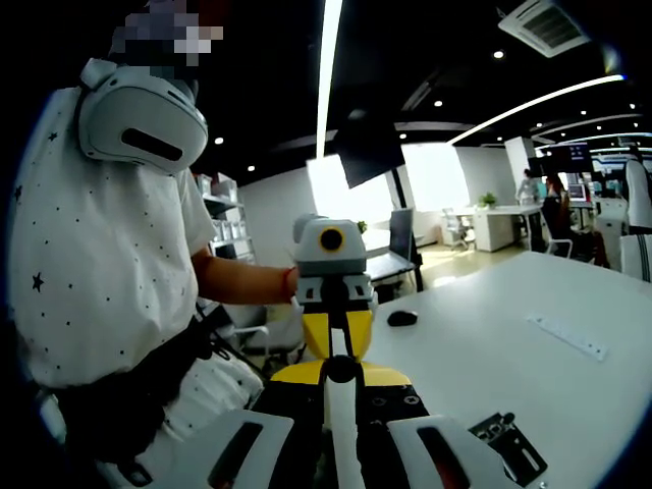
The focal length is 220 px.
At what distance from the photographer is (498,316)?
1.662ft

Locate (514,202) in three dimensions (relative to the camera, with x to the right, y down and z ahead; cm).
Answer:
(503.8, -167.4, 440.9)

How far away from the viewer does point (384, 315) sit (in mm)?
753

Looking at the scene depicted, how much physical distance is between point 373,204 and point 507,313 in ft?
13.073

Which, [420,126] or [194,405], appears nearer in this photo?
[194,405]

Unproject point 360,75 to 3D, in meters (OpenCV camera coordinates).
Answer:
(0.332, -2.598, 2.192)

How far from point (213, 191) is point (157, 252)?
9.126 ft

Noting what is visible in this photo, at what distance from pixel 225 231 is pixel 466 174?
538.0 cm

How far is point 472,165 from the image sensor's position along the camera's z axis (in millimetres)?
4419

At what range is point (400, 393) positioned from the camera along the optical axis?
0.243 ft

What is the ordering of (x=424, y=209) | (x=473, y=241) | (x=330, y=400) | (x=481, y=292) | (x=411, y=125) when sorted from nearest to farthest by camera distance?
(x=330, y=400), (x=481, y=292), (x=411, y=125), (x=473, y=241), (x=424, y=209)

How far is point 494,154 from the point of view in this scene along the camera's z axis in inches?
170.58

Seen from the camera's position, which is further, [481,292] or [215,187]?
[215,187]

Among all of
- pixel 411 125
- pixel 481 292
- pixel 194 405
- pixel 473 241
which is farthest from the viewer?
pixel 473 241

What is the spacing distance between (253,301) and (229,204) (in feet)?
8.802

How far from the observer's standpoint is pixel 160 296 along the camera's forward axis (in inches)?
6.31

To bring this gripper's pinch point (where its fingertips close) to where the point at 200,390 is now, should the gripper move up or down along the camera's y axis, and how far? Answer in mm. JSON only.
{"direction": "down", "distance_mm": 74}

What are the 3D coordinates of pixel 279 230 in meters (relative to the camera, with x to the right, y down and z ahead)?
(-1.139, -0.617, 4.227)

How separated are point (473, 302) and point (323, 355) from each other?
690mm

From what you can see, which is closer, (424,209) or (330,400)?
(330,400)

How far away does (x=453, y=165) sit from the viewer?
14.578ft

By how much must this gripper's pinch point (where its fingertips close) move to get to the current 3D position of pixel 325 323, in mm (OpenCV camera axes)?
(-13, -8, 57)

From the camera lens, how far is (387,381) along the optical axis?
85 millimetres

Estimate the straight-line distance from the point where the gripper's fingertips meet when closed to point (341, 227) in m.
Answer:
0.143

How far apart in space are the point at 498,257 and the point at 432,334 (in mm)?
3519

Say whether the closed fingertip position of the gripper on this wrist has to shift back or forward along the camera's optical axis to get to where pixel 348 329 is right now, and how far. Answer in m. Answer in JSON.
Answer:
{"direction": "forward", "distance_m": 0.055}

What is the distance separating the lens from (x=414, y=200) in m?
4.577
